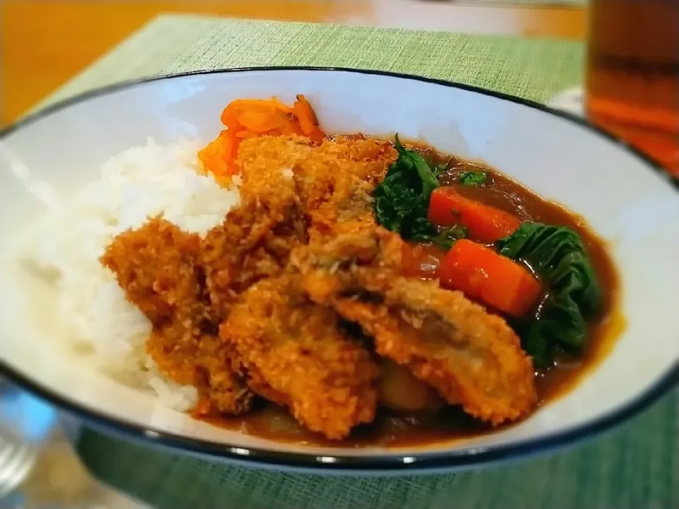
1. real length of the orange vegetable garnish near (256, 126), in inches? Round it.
It's about 2 inches long.
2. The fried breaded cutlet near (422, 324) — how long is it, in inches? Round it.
I'd say 3 inches.
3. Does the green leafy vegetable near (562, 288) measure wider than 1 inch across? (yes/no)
Yes.
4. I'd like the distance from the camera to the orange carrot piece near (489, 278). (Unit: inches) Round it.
13 inches or so.
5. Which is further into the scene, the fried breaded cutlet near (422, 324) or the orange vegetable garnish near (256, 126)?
the orange vegetable garnish
